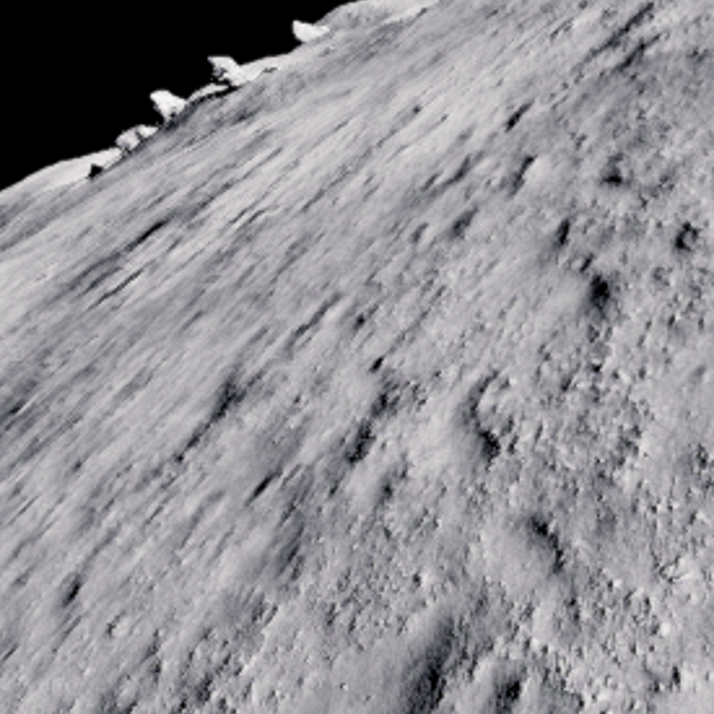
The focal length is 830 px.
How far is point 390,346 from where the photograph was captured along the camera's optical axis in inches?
427

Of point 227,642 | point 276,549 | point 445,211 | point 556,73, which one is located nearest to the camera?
point 227,642

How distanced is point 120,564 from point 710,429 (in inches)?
267

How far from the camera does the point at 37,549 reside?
11846mm

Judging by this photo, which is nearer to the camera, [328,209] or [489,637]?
[489,637]

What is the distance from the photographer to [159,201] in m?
26.7

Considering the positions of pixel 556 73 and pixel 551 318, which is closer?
pixel 551 318

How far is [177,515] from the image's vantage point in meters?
10.5

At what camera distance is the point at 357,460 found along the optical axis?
9.29 metres

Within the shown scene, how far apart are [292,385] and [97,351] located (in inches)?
277

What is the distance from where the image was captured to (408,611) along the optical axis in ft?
23.6

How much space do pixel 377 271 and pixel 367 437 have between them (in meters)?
4.10

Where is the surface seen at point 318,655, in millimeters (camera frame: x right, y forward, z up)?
(-234, 7434, -2350)

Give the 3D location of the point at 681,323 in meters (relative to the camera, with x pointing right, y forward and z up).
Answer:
(3.21, 7.85, 0.33)

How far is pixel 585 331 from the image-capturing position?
8.69 meters

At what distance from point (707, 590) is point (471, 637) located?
183 cm

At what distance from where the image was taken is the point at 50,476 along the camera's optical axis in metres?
13.5

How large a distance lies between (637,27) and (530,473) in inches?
483

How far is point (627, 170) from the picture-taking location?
11.0 meters

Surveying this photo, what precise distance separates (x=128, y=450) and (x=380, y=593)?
6.21 m

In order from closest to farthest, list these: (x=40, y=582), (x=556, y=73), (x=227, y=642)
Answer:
1. (x=227, y=642)
2. (x=40, y=582)
3. (x=556, y=73)

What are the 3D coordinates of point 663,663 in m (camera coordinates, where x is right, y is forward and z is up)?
(2.00, 5.48, -1.93)
